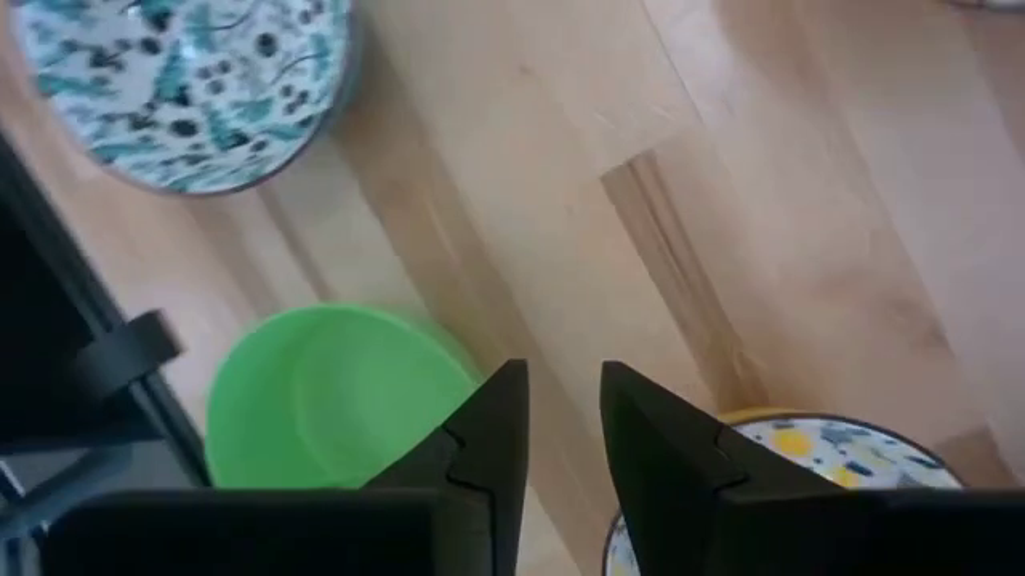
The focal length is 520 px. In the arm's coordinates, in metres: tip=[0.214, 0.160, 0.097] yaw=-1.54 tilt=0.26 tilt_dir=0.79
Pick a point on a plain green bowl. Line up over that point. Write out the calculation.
Plain green bowl: at (340, 383)
Spot straight below the gripper: (589, 294)
Error right in the image ≈ -0.109 m
Error up in the image ≈ -0.044 m
Image right, in the arm's axes = (cos(yaw), sin(yaw)) = (cos(-1.54), sin(-1.54)) = (0.031, -1.000)
Image up, in the arm's axes = (-sin(yaw), cos(yaw)) = (1.000, 0.031)
Move = error right × image right + error up × image up = -0.109 × (0.031, -1.000) + (-0.044) × (1.000, 0.031) = (-0.047, 0.108) m
Target = tip + move = (0.214, 0.160) + (-0.047, 0.108) = (0.167, 0.268) m
Distance to move = √((-0.047)² + 0.108²) = 0.118 m
Lined up already (within 0.02 m)? 0.118 ≥ 0.02, so no
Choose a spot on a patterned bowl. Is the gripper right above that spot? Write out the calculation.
Patterned bowl: at (189, 85)
Spot straight below the gripper: (589, 294)
Error right in the image ≈ -0.160 m
Error up in the image ≈ 0.084 m
Image right, in the arm's axes = (cos(yaw), sin(yaw)) = (cos(-1.54), sin(-1.54)) = (0.031, -1.000)
Image up, in the arm's axes = (-sin(yaw), cos(yaw)) = (1.000, 0.031)
Move = error right × image right + error up × image up = -0.160 × (0.031, -1.000) + 0.084 × (1.000, 0.031) = (0.079, 0.163) m
Target = tip + move = (0.214, 0.160) + (0.079, 0.163) = (0.293, 0.323) m
Distance to move = √(0.079² + 0.163²) = 0.181 m
Lined up (within 0.02 m)? 0.181 ≥ 0.02, so no
